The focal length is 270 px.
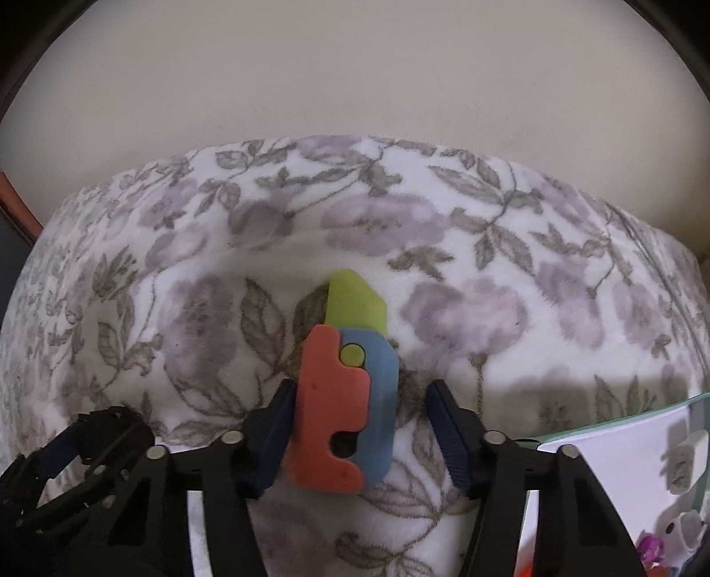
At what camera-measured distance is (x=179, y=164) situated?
231 mm

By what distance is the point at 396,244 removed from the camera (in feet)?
0.511

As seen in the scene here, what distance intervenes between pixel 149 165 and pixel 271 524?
420 mm

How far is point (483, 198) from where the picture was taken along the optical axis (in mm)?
170

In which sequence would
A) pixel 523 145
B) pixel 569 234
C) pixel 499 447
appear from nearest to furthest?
pixel 499 447 → pixel 569 234 → pixel 523 145

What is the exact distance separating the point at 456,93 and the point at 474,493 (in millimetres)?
264

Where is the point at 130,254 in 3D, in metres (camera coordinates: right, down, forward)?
(-0.206, -0.052, 0.177)

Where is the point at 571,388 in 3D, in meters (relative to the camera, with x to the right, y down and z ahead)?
(0.117, 0.042, 0.113)

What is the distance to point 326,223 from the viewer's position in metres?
0.167

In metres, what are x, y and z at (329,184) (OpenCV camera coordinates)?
(-0.022, -0.093, 0.183)

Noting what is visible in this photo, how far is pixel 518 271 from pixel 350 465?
14.0 centimetres

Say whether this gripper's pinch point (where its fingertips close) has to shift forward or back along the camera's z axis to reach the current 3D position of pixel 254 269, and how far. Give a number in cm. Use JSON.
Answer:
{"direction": "forward", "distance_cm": 2.6}

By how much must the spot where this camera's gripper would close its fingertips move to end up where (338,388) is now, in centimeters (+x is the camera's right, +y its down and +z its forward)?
(-1.0, -0.6, -2.3)

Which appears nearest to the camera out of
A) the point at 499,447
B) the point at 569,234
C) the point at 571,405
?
the point at 499,447

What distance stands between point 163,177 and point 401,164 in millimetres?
262

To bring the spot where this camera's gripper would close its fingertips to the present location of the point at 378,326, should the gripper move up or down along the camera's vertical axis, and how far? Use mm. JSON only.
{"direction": "up", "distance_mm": 30}

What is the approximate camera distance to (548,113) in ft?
0.490

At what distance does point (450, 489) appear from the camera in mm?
101

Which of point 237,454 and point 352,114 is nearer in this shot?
point 237,454

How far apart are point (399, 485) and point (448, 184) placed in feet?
0.628

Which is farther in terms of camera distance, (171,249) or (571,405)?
(171,249)

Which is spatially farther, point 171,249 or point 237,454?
point 171,249

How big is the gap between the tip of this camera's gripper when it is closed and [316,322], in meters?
0.040

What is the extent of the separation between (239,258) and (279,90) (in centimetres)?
18.0

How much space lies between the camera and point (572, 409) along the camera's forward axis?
0.108m

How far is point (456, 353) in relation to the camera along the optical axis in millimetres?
127

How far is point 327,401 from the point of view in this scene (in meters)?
0.104
